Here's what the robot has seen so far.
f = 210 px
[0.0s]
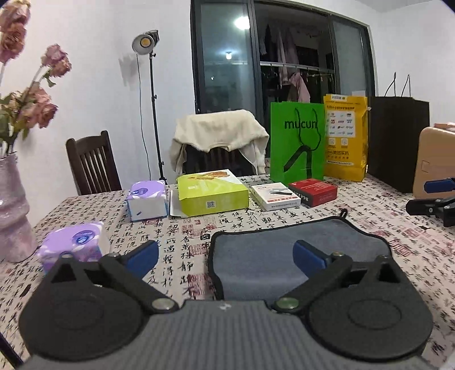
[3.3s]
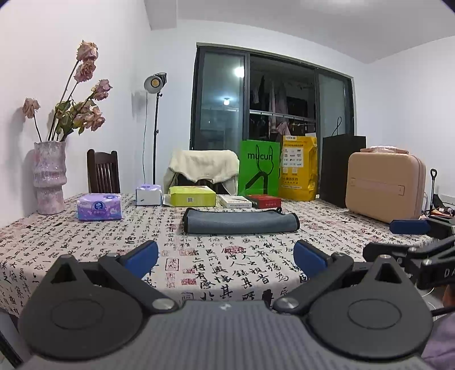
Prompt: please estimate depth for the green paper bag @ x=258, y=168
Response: 37.4 in

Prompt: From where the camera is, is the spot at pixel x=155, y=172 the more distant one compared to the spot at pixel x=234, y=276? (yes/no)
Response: Yes

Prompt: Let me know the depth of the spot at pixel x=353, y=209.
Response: 28.0 in

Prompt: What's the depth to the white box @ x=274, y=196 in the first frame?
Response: 21.6 in

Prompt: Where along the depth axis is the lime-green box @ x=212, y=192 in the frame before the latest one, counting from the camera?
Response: 20.3 in

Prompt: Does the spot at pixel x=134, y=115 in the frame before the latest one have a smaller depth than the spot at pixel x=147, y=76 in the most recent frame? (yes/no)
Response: Yes

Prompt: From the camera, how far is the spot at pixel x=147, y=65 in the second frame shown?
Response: 79.8 in

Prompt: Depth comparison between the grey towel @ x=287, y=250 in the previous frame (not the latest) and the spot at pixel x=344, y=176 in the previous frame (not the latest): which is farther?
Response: The spot at pixel x=344, y=176 in the previous frame (not the latest)

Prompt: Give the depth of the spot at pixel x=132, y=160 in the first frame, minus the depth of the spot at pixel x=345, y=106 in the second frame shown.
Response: -43.3 in

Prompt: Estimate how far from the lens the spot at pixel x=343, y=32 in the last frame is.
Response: 81.2 in

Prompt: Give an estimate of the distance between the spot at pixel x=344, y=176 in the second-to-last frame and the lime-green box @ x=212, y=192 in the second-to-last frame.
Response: 19.9 in

